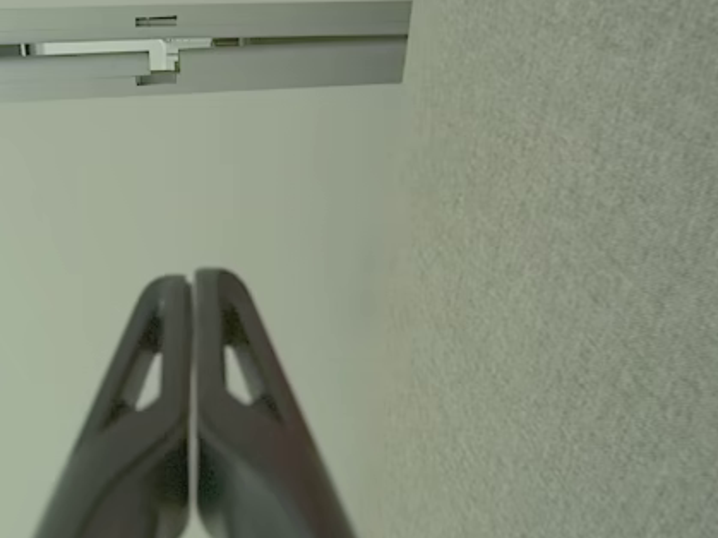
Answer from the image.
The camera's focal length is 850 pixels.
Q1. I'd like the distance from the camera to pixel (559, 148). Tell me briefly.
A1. The camera is 0.274 meters from pixel (559, 148).

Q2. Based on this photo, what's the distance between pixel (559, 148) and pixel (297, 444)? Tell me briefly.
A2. 0.210 meters

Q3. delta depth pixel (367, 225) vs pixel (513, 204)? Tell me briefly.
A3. by 0.555 meters

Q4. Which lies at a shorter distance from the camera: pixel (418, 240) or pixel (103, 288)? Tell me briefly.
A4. Pixel (418, 240), it seems.

